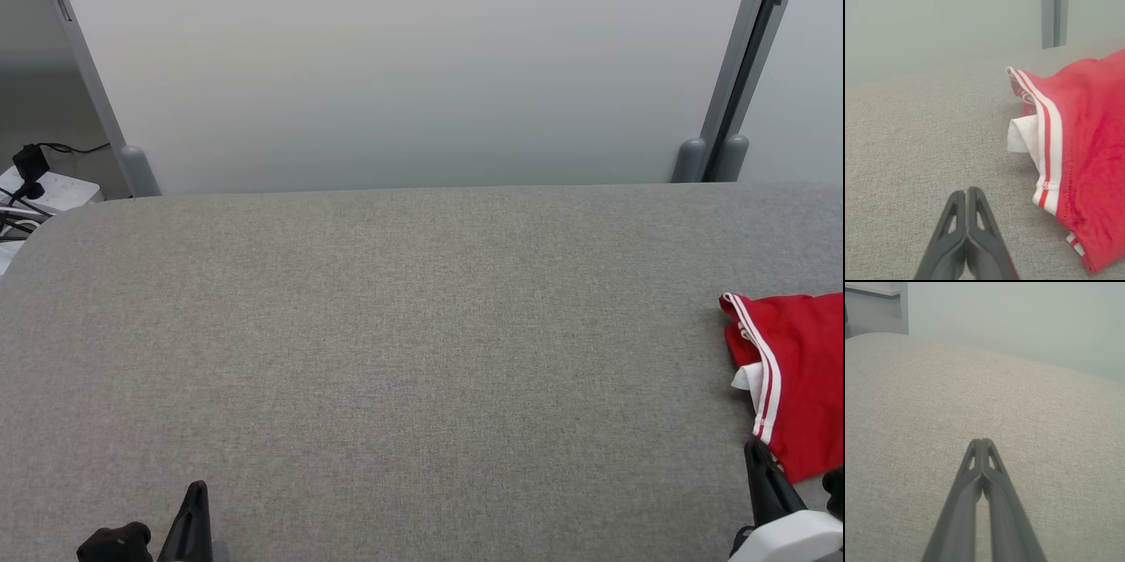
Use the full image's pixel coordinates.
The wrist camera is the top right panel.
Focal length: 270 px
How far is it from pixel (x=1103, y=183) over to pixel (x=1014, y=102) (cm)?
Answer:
14.9 cm
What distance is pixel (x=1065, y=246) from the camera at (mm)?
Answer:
173 mm
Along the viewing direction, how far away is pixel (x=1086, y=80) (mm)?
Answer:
222 mm
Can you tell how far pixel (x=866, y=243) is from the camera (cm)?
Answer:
18.2 cm
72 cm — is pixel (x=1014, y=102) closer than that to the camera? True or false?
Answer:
true
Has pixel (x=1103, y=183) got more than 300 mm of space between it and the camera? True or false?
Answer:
false
